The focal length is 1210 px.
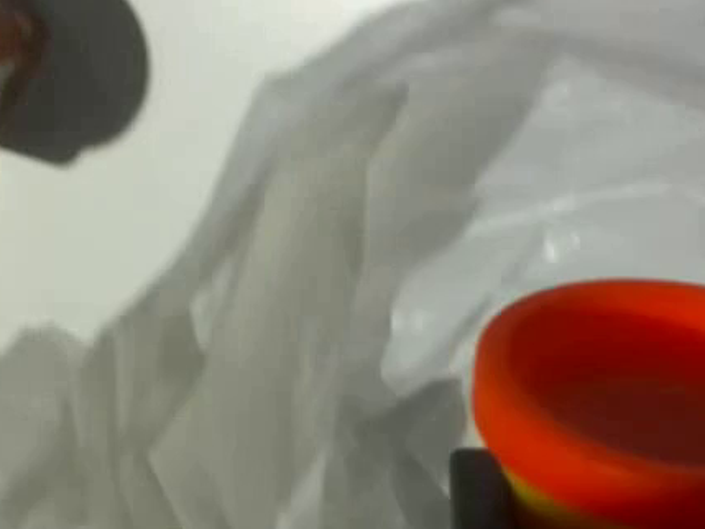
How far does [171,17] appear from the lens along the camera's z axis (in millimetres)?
293

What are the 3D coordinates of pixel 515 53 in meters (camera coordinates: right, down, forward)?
(0.036, -0.046, 0.264)

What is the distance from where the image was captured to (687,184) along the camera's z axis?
25.9 cm

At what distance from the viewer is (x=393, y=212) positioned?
0.906 ft

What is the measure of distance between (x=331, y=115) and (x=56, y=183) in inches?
3.22

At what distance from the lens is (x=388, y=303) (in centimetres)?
27.8

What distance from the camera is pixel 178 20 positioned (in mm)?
293

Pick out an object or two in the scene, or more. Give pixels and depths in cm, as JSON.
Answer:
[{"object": "orange-lidded yellow container", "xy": [686, 423], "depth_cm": 16.1}]

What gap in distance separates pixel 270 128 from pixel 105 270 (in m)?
0.065

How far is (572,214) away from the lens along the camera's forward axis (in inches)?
10.61

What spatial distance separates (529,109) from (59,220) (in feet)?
0.423

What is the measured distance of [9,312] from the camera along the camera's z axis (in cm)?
33.5

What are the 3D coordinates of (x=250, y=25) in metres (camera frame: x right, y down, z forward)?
(-0.023, -0.055, 0.287)

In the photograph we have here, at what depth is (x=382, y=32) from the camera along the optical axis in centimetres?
27.5
